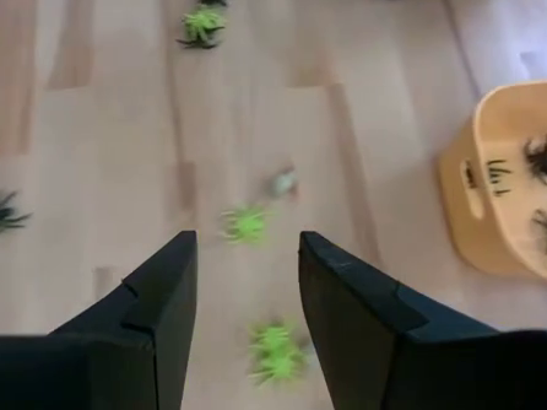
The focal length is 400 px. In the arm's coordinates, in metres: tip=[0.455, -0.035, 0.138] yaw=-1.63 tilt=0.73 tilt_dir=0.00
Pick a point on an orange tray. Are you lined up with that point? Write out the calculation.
Orange tray: pixel (515, 178)
Where the gripper would land if it went straight down: (249, 299)
Error right in the picture: about 0.171 m
Error up in the picture: about 0.072 m
Picture right, in the arm's axes = (cos(yaw), sin(yaw)) = (cos(-1.63), sin(-1.63)) = (-0.059, -0.998)
Picture up, in the arm's axes = (-sin(yaw), cos(yaw)) = (0.998, -0.059)
Move = error right * picture right + error up * picture up = 0.171 * (-0.059, -0.998) + 0.072 * (0.998, -0.059) = (0.062, -0.175) m
Target = tip + move = (0.455, -0.035) + (0.062, -0.175) = (0.517, -0.210) m
Distance to move = sqrt(0.062^2 + (-0.175)^2) = 0.186 m
Lined up (within 0.02 m)? 0.186 >= 0.02, so no
